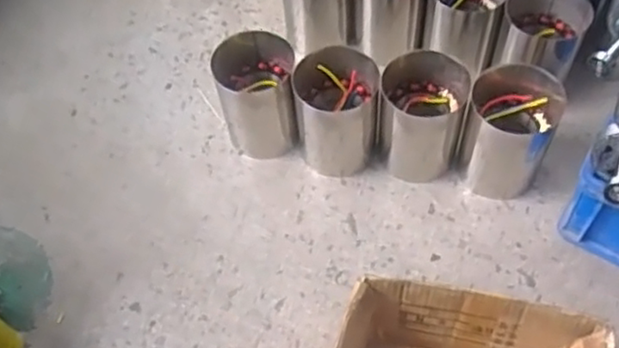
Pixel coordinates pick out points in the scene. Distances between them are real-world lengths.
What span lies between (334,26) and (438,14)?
7.16 inches

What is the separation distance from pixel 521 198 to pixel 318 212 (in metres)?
0.30

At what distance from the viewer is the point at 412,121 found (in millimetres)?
880

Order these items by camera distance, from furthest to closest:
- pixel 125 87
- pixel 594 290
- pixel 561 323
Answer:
pixel 125 87
pixel 594 290
pixel 561 323

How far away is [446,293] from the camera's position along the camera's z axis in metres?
0.73

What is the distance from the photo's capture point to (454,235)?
921 millimetres

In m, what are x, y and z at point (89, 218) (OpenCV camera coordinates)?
(-0.326, 0.067, 0.957)

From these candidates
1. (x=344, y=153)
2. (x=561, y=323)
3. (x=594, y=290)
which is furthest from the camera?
(x=344, y=153)

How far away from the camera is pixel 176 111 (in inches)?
42.15

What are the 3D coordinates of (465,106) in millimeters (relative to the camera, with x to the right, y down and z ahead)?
(210, -91, 878)

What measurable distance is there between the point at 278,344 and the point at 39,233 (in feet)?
1.31

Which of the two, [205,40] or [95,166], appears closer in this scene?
[95,166]

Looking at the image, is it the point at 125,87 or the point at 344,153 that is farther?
the point at 125,87

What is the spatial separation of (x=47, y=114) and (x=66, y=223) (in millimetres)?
217

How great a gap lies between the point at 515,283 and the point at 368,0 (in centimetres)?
49.1

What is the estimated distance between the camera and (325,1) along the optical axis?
3.489 ft

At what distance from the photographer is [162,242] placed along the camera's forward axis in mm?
927

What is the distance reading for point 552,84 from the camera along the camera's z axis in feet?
2.78

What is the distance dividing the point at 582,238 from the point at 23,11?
1.04m

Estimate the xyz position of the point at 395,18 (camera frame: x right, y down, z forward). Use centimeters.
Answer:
(13.7, -24.7, 104.5)

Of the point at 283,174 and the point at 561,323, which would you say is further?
the point at 283,174

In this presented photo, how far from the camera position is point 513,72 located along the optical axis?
861 millimetres

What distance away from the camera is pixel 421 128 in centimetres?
87.4
